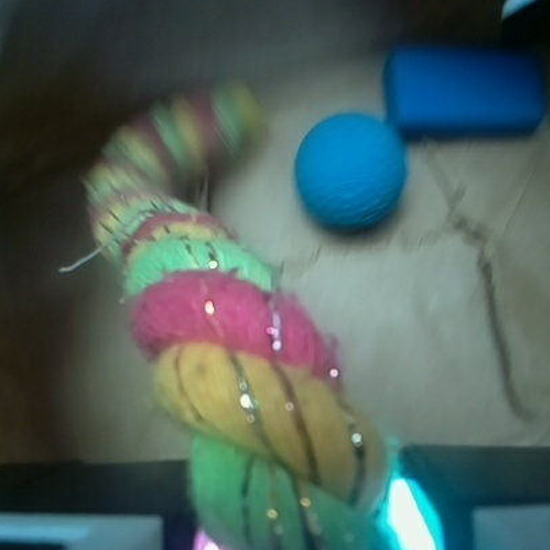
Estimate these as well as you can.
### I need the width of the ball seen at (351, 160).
Something like 4.1 cm.

